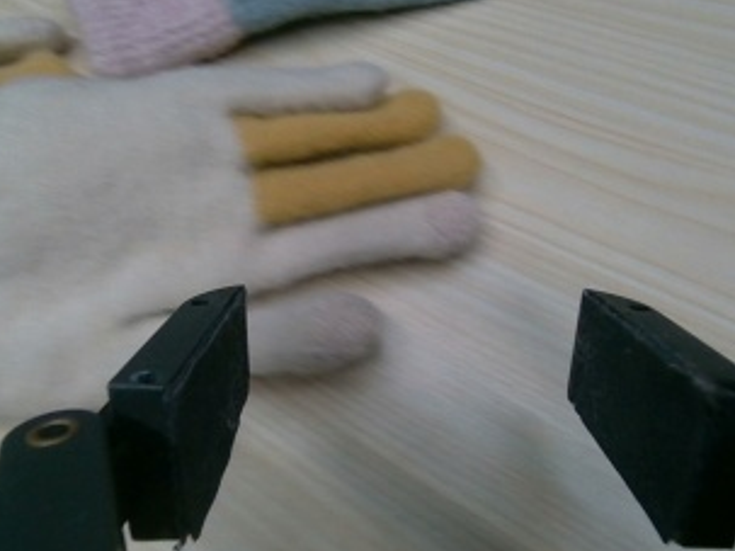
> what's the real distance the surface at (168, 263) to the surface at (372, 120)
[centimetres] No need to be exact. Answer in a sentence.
A straight line from the surface at (168, 263) to the surface at (372, 120) would be 7cm long.
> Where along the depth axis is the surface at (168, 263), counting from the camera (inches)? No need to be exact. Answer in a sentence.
The surface at (168, 263) appears at a camera distance of 5in.
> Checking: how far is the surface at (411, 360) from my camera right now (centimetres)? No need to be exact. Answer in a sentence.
From the viewpoint of this photo, the surface at (411, 360) is 13cm away.
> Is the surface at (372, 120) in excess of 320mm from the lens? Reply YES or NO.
NO
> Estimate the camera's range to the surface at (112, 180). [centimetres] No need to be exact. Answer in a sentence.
The distance between the lens and the surface at (112, 180) is 13cm.
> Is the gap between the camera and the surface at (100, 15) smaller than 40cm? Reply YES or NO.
YES
